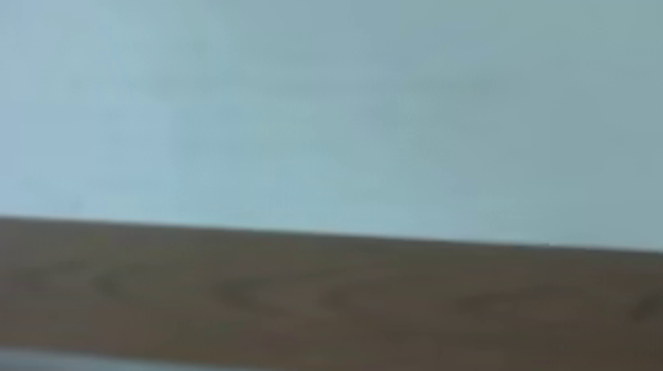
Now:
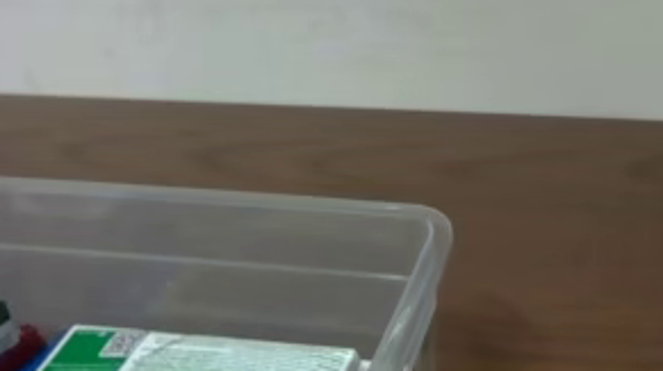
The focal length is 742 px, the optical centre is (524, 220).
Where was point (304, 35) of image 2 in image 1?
[326, 169]
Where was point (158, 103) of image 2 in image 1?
[185, 228]
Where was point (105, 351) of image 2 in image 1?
out of view
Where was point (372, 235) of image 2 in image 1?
out of view
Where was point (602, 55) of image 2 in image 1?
[608, 191]
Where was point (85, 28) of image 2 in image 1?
[120, 159]
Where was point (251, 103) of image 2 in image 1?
[274, 229]
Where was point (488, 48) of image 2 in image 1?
[500, 184]
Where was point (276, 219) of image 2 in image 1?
out of view
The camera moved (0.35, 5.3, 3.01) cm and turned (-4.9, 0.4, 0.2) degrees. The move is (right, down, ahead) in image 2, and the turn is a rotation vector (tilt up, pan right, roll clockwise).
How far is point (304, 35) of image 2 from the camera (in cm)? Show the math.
Match in image 1: (326, 169)
Lens distortion: small
Without the rotation = (326, 169) rotated by (4.9, -0.4, -0.2) degrees = (318, 105)
Parallax in y = 105 − 35 = 70 px
Pixels from centre = 105 − 220 = -115 px
Depth = (focal length × move down − pixels from centre × move ahead) / parallax = (742 × 5.3 − (-115) × 3.01) / 70 = (3932.6 − (-346.15)) / 70 = 4278.75 / 70 = 61.1 cm
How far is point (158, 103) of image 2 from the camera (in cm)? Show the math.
Match in image 1: (185, 228)
Lens distortion: small
Without the rotation = (185, 228) rotated by (4.9, -0.4, -0.2) degrees = (178, 166)
Parallax in y = 166 − 103 = 63 px
Pixels from centre = 166 − 220 = -54 px
Depth = (focal length × move down − pixels from centre × move ahead) / parallax = (742 × 5.3 − (-54) × 3.01) / 63 = (3932.6 − (-162.54)) / 63 = 4095.14 / 63 = 65.0 cm
